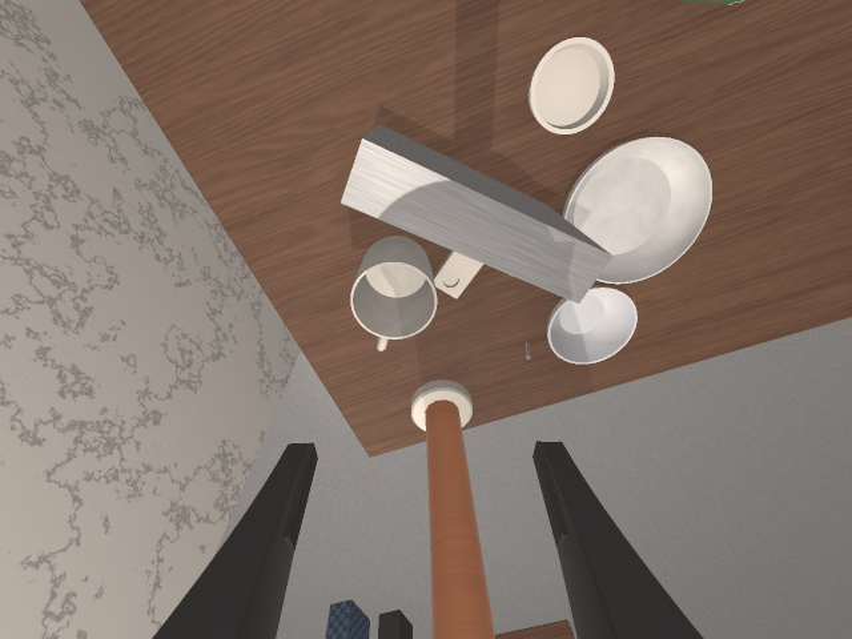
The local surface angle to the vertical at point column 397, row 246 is 2°.
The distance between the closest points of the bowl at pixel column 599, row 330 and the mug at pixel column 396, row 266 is 15 cm.
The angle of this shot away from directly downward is 29°.
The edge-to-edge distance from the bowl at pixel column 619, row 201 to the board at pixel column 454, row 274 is 9 cm.
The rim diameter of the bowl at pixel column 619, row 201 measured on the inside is 15 cm.
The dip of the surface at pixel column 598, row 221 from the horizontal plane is 0°.
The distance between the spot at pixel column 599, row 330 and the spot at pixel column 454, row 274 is 21 cm.
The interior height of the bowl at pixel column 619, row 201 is 3 cm.
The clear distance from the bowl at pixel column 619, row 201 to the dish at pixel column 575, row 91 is 3 cm.
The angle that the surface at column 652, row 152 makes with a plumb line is 48°.
